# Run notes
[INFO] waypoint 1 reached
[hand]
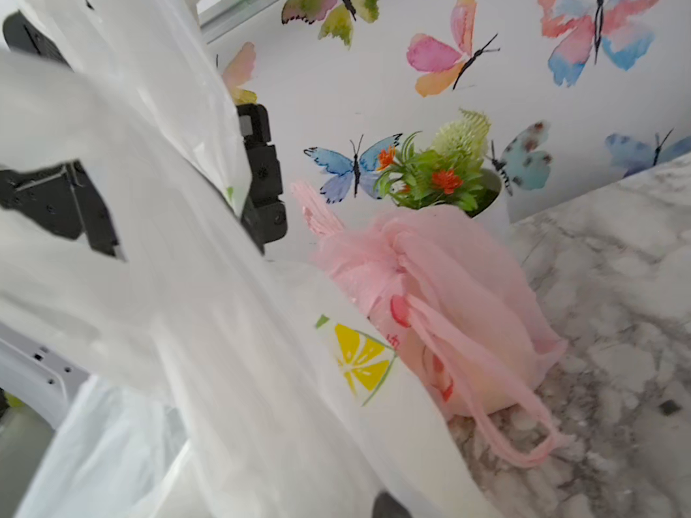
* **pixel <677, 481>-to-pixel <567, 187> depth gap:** 0.356 m.
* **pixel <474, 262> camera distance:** 0.393 m.
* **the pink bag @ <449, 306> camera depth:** 0.376 m.
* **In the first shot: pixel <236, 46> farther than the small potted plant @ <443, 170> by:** 0.106 m.
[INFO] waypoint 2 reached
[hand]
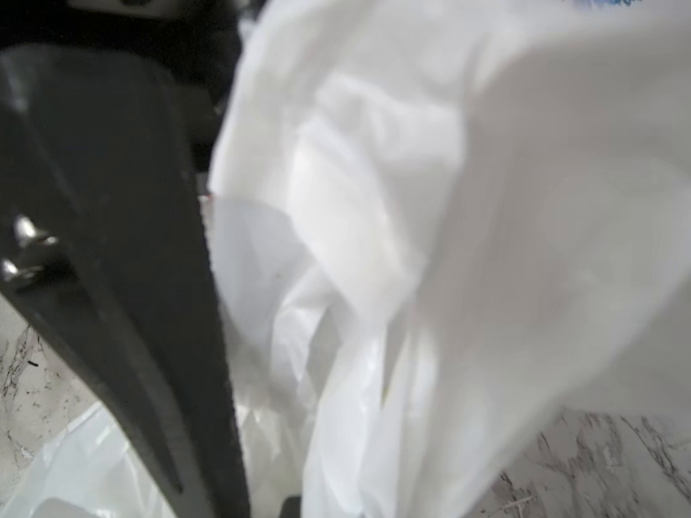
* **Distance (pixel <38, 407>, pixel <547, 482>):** 0.437 m.
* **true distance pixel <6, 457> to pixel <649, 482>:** 0.543 m.
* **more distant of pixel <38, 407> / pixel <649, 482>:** Pixel <649, 482>.
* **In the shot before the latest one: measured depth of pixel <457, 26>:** 0.580 m.
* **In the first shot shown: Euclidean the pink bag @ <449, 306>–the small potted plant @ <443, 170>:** 0.159 m.
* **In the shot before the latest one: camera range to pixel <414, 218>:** 0.393 m.
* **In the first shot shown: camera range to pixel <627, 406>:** 0.379 m.
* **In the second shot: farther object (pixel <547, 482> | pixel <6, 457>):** Pixel <547, 482>.
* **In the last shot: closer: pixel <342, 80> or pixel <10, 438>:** Pixel <342, 80>.
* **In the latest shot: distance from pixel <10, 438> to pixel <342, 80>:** 0.412 m.
